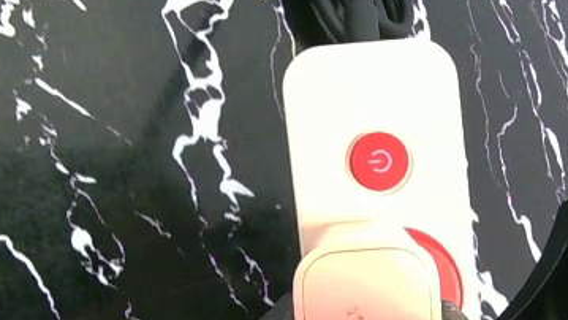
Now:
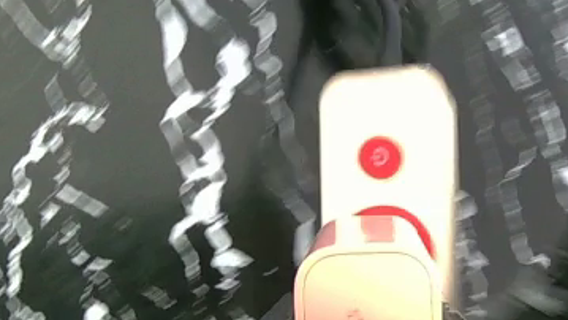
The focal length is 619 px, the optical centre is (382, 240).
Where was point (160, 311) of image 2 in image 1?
[151, 244]
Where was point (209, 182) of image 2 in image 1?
[209, 98]
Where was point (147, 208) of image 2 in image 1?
[137, 118]
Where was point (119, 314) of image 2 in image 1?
[103, 246]
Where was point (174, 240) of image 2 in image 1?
[169, 160]
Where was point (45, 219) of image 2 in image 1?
[11, 119]
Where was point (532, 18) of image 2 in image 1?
out of view
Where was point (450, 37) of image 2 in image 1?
out of view
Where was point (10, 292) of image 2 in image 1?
out of view
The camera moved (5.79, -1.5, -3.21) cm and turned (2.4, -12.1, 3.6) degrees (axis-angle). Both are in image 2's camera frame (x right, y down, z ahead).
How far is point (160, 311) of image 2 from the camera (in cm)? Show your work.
Match in image 1: (151, 244)
Lens distortion: small
Corrected for the turn = (151, 244) rotated by (-2.4, 12.1, -3.6) degrees = (292, 279)
Parallax in x = 292 - 160 = 132 px
Pixels from centre = 292 - 382 = -90 px
Depth = (focal length * move right - pixels from centre * move ahead) / parallax = (619 * 5.79 - (-90) * (-3.21)) / 132 = (3584.01 - 288.9) / 132 = 3295.11 / 132 = 25.0 cm
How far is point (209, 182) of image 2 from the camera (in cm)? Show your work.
Match in image 1: (209, 98)
Lens distortion: small
Corrected for the turn = (209, 98) rotated by (-2.4, 12.1, -3.6) degrees = (337, 136)
Parallax in x = 337 - 209 = 128 px
Pixels from centre = 337 - 382 = -45 px
Depth = (focal length * move right - pixels from centre * move ahead) / parallax = (619 * 5.79 - (-45) * (-3.21)) / 128 = (3584.01 - 144.45) / 128 = 3439.56 / 128 = 26.9 cm
